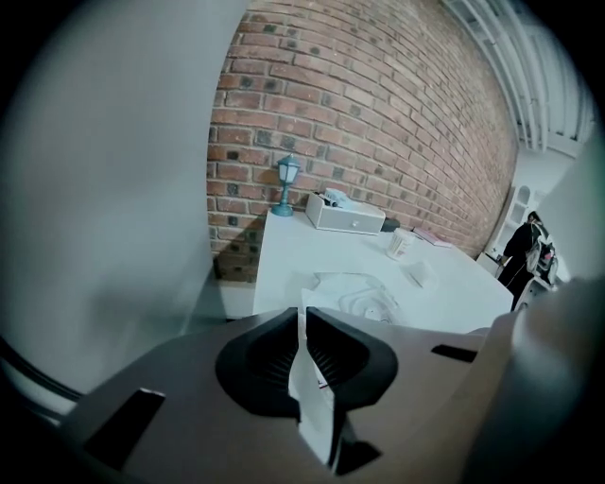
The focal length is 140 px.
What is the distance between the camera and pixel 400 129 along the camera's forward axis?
417 millimetres

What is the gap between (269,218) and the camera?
0.413 meters

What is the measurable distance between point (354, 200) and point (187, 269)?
0.605 m

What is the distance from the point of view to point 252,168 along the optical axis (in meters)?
0.427

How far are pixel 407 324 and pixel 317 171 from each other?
48.6cm

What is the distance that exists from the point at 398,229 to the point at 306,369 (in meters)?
0.372

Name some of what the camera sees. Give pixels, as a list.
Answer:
- pack [364, 295]

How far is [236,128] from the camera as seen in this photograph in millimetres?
352

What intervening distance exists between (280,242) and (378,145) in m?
0.517

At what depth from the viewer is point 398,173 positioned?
0.514 meters

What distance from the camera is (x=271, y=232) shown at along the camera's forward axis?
34.5 cm

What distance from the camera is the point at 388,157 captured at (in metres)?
0.475

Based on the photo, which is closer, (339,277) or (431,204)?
(339,277)

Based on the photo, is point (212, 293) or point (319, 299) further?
point (212, 293)

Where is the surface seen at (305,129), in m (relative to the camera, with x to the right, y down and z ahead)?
(0.017, -0.350, 0.392)

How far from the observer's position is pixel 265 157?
417 millimetres

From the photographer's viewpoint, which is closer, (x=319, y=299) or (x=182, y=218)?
(x=319, y=299)

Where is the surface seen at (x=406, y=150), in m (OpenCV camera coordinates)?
(0.446, -0.375, 0.466)
